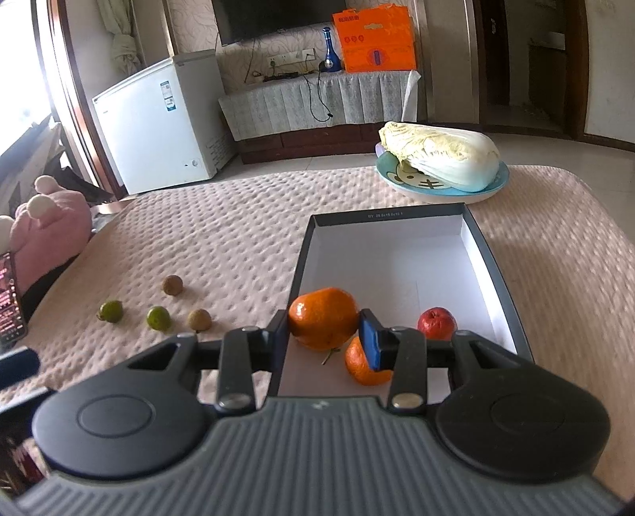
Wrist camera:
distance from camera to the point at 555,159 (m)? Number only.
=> 1.5
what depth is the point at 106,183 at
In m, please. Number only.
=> 1.9
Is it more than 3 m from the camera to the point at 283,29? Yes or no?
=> No
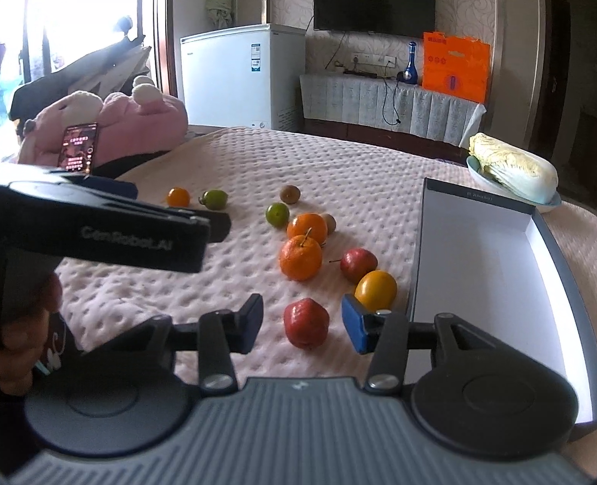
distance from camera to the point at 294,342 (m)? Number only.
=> 0.2
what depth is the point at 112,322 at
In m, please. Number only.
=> 0.2
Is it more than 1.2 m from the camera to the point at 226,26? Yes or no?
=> Yes
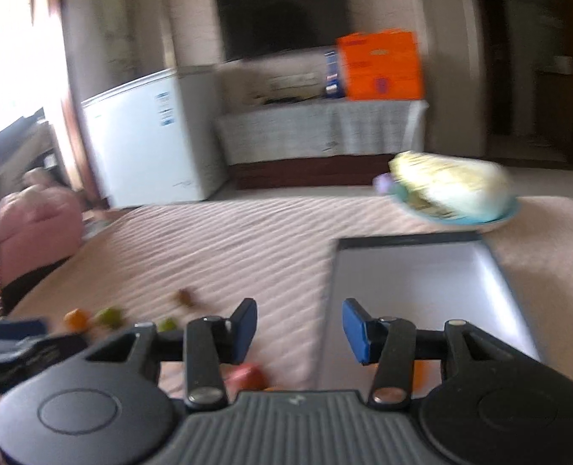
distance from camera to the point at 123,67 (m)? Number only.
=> 2.1
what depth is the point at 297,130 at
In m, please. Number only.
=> 1.7
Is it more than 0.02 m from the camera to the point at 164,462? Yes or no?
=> Yes
